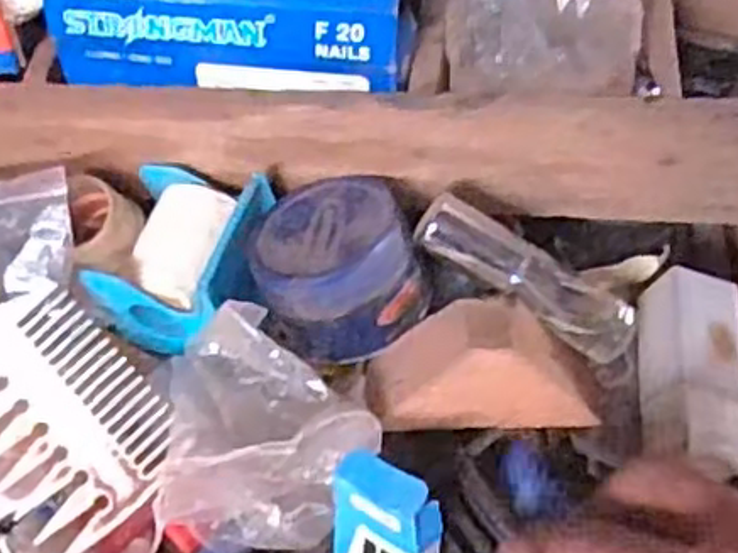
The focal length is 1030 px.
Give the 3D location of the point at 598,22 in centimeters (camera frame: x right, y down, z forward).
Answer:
(8.6, -9.5, 38.0)

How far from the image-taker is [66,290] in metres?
0.398

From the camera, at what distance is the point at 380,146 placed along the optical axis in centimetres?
39.5

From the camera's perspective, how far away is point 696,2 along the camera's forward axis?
44.5cm

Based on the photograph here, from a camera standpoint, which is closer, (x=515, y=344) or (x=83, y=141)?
(x=515, y=344)

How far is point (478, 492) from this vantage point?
14.64 inches

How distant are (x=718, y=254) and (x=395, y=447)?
16.3 centimetres

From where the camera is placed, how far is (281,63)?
37.0 centimetres

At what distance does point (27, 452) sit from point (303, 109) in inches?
6.37

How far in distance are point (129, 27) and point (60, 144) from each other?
0.073 m

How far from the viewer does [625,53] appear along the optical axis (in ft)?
1.262

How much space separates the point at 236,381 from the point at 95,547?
7.5cm

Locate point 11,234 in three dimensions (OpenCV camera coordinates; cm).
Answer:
(-13.7, -1.6, 39.6)

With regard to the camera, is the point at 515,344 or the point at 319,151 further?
the point at 319,151

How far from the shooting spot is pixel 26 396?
38.7 centimetres

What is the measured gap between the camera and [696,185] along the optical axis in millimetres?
394

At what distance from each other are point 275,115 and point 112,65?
63 millimetres

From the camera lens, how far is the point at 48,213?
1.279ft

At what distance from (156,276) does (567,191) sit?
16.2 cm

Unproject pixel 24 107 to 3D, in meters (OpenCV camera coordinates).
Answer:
(-0.136, -0.067, 0.405)

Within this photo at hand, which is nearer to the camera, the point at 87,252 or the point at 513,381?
the point at 513,381
